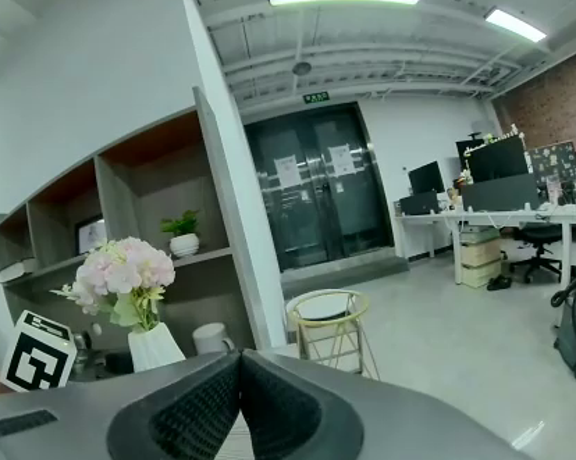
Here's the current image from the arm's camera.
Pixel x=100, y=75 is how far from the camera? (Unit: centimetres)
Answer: Depth: 44.8 centimetres.
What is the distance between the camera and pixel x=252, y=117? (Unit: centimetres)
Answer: Roughly 315.7 centimetres.
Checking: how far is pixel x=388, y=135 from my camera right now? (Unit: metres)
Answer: Its depth is about 3.413 metres.
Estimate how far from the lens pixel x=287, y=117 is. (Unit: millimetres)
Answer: Looks like 3301 millimetres.
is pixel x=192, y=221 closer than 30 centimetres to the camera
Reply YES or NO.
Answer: NO
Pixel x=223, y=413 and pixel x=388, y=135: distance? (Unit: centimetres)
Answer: Best guess: 413.2 centimetres.
